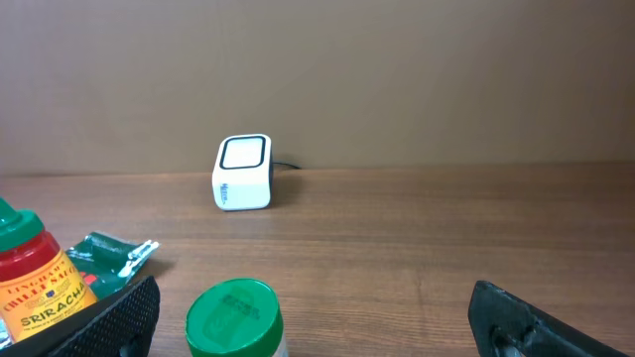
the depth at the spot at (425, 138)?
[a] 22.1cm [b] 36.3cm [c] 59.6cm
[c] 59.6cm

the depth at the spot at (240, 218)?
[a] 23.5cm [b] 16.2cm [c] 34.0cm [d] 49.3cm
[d] 49.3cm

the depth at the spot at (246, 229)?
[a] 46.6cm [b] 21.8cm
[a] 46.6cm

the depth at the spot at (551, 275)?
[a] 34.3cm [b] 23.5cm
[a] 34.3cm

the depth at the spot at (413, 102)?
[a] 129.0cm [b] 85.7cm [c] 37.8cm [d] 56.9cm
[d] 56.9cm

